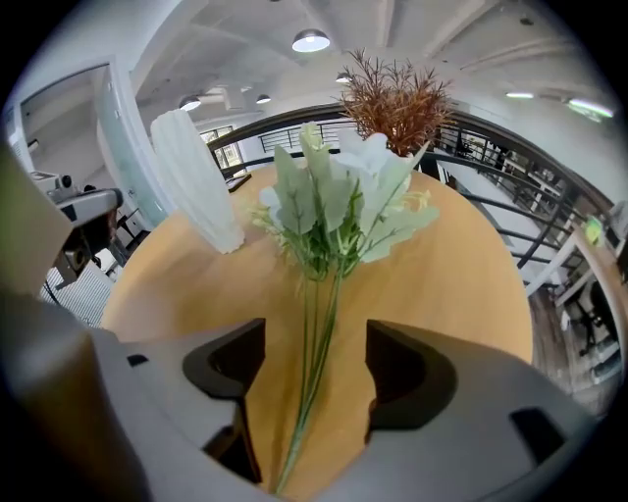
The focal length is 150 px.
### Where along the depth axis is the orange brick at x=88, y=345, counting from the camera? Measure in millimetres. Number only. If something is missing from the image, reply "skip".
skip

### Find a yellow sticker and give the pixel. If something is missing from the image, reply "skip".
skip

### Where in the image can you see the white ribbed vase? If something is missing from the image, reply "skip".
x=196, y=180

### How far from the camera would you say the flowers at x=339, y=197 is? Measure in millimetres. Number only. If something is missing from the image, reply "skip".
97

